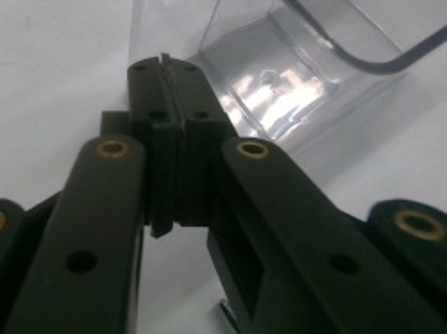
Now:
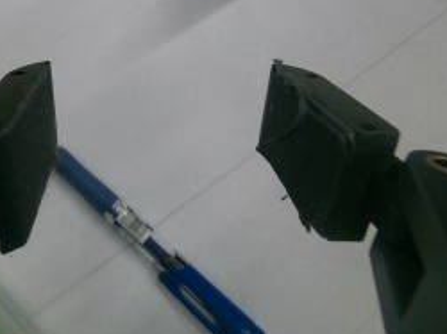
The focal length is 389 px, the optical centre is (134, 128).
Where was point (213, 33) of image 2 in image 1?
out of view
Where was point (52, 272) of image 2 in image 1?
out of view
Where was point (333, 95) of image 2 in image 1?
on the gripper
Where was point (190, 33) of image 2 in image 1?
[415, 139]
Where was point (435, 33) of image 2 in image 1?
out of view
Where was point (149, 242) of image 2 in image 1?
out of view
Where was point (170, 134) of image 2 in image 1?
hidden
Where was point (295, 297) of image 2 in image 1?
out of view
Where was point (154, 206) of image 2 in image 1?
out of view
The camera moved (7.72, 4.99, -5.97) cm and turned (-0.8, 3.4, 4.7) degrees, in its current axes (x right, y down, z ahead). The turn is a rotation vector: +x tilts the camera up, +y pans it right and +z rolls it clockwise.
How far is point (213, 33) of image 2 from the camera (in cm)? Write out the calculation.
Same point in image 1: out of view, so can't triangulate
Depth by eye ≈ 23.4 cm
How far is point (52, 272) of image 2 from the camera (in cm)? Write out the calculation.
Same point in image 1: out of view, so can't triangulate
Depth by eye ≈ 17.4 cm
